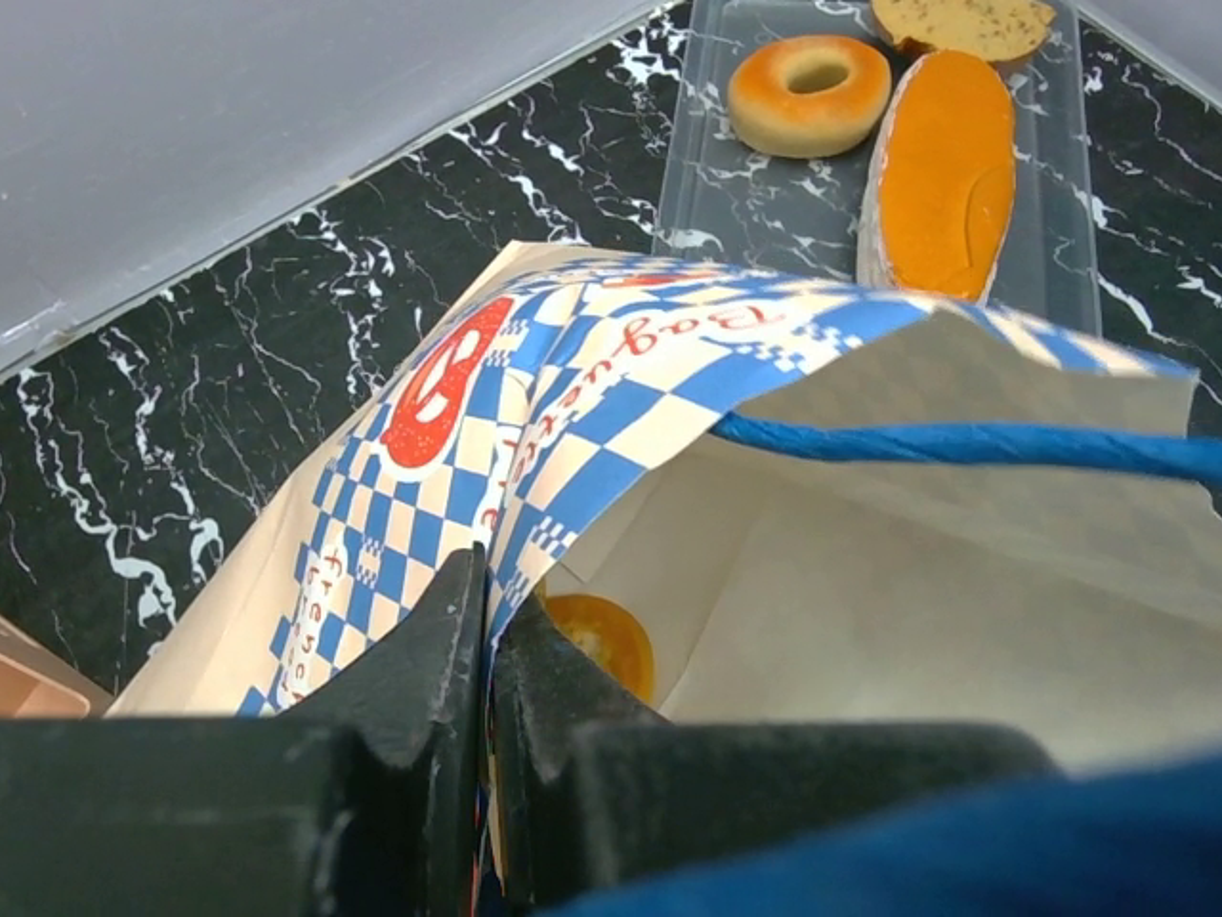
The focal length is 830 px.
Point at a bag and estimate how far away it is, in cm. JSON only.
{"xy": [846, 591], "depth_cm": 32.8}
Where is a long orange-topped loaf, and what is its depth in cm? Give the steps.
Position in the image: (936, 209)
Edge pixels: (871, 162), (1012, 184)
Apparent size = √((1012 - 871)² + (184 - 162)²) = 143 px
Physical size ≈ 7.5 cm
Depth = focal length × physical size / apparent size = 830 × 7.5 / 143 = 43.5 cm
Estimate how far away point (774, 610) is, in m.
0.35
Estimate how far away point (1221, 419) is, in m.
0.43
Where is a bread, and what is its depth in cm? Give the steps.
Position in the image: (806, 94)
Edge pixels: (728, 97), (888, 97)
Apparent size = 888 - 728 = 160 px
Physical size ≈ 9.5 cm
Depth = focal length × physical size / apparent size = 830 × 9.5 / 160 = 49.3 cm
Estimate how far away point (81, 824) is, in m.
0.03
